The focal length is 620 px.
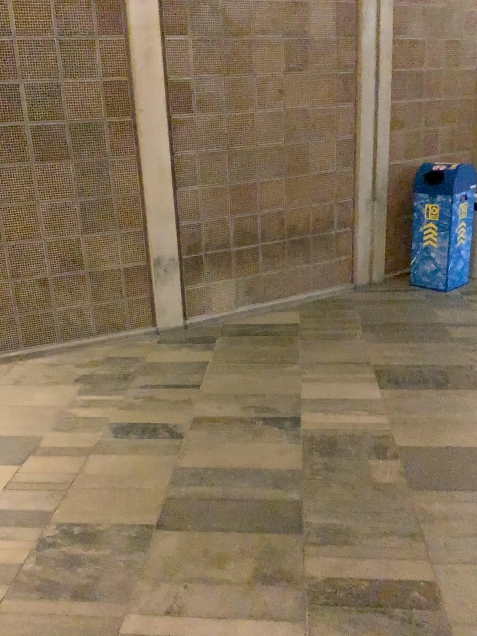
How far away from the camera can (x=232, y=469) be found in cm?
291

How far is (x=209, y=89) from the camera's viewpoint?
175 inches

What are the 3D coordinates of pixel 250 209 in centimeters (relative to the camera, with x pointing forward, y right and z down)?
(487, 9, -85)

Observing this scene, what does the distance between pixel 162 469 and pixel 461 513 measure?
1.32 meters

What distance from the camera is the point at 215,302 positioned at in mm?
4937

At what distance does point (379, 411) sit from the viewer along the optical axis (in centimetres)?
338

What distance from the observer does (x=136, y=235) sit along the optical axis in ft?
14.6

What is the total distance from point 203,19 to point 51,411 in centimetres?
283

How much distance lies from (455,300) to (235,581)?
3431mm

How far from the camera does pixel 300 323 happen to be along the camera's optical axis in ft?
15.5

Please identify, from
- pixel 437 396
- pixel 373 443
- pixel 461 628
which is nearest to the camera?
pixel 461 628

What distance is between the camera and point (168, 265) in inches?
183

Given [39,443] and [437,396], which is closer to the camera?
[39,443]

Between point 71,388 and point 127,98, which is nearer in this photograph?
point 71,388

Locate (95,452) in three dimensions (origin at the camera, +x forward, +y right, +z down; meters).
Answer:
(3.11, -0.72, 0.67)

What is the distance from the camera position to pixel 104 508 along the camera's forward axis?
2662mm

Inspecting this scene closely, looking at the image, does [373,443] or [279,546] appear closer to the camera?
[279,546]

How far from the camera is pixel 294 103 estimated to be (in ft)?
15.8

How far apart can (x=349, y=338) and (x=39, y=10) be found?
9.67ft

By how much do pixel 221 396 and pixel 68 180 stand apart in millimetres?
1826

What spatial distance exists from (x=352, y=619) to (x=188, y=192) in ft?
10.7

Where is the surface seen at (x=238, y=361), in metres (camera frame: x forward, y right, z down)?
(4.12, 0.00, 0.29)

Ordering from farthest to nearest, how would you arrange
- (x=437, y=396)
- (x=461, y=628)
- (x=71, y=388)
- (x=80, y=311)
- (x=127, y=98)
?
(x=80, y=311) > (x=127, y=98) > (x=71, y=388) > (x=437, y=396) > (x=461, y=628)
